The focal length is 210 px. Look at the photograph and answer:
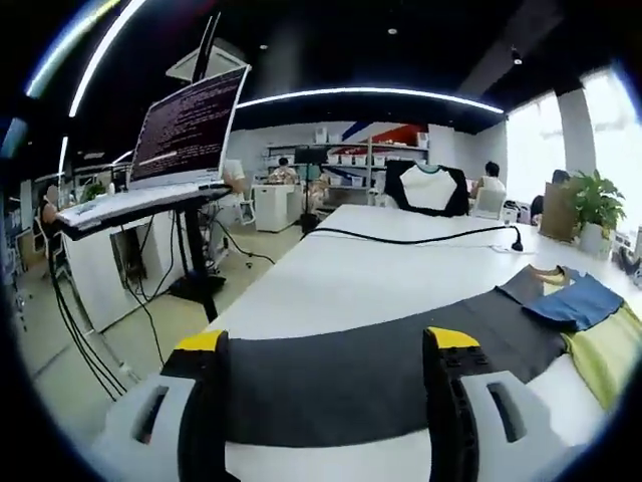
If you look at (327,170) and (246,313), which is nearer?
(246,313)

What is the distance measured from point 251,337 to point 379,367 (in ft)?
0.332

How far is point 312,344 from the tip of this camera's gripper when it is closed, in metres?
0.038

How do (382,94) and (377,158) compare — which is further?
(377,158)

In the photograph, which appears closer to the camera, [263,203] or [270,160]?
[263,203]

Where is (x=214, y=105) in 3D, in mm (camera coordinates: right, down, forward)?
(-210, -244, 289)

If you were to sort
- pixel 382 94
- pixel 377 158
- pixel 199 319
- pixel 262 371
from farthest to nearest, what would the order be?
pixel 377 158 → pixel 382 94 → pixel 199 319 → pixel 262 371

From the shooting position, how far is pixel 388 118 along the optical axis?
14.723 ft

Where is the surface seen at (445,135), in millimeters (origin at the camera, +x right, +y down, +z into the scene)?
(2911, -2555, 4162)

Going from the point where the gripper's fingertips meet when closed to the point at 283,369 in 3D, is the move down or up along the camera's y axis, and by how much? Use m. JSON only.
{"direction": "down", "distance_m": 0.037}

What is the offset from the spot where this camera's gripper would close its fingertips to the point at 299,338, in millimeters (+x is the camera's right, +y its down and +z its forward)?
(-20, 28, 27)

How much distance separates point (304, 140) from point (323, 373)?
5689 millimetres

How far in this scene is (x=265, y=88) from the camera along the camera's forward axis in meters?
3.210

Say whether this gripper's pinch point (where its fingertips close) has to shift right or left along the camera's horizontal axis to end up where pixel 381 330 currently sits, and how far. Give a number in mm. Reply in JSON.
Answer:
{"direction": "right", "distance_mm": 48}

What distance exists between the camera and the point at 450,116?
3.692 m

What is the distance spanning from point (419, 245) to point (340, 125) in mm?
5336

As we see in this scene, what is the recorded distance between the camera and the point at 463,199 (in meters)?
0.944

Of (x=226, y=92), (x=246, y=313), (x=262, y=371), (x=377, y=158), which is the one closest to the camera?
(x=262, y=371)

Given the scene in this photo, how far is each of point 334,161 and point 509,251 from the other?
5.019 meters

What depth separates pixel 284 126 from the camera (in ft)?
16.822

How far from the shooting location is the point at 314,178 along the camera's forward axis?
3.815 meters

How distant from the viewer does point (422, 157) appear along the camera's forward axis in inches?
174.39

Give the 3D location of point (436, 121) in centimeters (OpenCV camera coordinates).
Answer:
(265.5, -286.6, 406.2)

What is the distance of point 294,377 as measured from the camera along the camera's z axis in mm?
114

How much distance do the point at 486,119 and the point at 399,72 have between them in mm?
2498

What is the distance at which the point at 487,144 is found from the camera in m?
3.483

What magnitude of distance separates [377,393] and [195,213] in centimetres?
49.3
